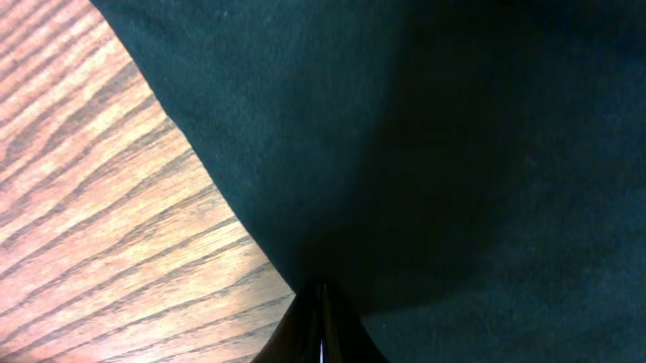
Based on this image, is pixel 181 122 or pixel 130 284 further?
pixel 130 284

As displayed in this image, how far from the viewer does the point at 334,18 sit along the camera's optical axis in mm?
76

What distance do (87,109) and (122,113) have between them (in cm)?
1.2

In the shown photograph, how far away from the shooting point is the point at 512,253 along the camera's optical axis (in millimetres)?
88

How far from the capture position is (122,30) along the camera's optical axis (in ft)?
0.281

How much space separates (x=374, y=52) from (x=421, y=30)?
0.011 meters

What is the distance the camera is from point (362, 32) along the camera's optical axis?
0.249 feet

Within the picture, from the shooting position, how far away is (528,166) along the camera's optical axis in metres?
0.081

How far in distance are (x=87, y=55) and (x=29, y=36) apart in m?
0.018

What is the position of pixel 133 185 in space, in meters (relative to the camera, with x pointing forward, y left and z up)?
(0.100, 0.057, -0.001)

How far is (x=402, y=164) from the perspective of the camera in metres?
0.086

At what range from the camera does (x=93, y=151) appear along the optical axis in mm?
99

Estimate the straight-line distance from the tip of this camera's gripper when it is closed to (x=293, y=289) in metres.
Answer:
0.010

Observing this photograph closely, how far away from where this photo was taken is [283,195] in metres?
0.094

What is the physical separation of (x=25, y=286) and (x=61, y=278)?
0.019 meters

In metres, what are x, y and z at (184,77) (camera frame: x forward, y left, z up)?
(0.087, 0.036, 0.028)

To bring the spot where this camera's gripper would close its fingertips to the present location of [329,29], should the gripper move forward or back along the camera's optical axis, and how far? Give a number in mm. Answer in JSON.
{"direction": "back", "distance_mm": 18}

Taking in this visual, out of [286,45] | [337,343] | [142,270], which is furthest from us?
[142,270]

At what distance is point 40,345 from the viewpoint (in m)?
0.135

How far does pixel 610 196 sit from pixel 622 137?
0.047 ft

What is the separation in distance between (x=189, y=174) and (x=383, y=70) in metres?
0.061

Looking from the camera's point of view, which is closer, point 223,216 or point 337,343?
point 337,343

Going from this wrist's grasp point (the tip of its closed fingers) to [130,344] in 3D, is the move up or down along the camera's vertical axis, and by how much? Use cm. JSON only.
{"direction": "down", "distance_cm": 2.8}

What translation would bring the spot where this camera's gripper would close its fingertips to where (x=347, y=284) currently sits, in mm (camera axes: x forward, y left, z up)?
(6, -9, 3)

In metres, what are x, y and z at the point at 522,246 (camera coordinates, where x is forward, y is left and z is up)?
(0.087, -0.054, -0.018)

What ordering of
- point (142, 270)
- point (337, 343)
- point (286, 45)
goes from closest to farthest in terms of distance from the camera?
point (337, 343)
point (286, 45)
point (142, 270)
